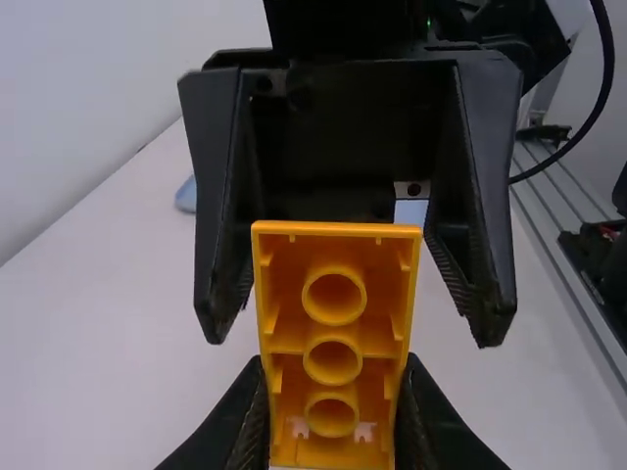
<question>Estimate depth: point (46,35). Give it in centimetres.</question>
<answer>Around 50.5 centimetres.</answer>
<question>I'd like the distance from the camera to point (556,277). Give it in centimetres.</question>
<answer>Around 47.5 centimetres.</answer>
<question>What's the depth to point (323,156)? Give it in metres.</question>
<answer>Around 0.140 metres.</answer>
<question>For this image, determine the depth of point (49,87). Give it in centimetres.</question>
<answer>Around 51.8 centimetres.</answer>
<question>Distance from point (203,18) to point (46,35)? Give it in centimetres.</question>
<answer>Around 39.2 centimetres.</answer>
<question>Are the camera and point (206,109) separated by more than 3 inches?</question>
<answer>Yes.</answer>
